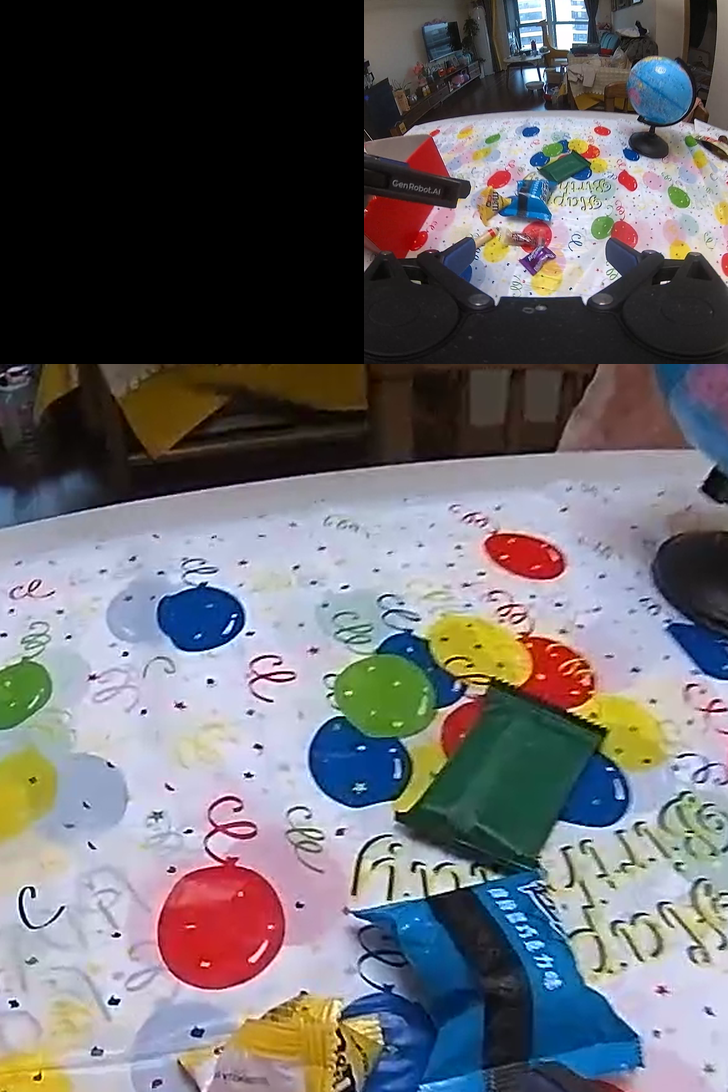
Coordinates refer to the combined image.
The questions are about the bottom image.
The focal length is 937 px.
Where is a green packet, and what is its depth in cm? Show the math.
Pixel: (499, 773)
Endpoints: (453, 751), (563, 815)
Apparent span = sqrt((563 - 453)**2 + (815 - 751)**2) = 127 px
Real span ~ 4.9 cm
Distance = focal length * real span / apparent span = 937 * 4.9 / 127 = 36.2 cm
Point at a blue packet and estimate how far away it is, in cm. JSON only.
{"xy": [492, 999], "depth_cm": 24.8}
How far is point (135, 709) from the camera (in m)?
0.39
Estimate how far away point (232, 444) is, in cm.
187.7
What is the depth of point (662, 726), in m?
0.36
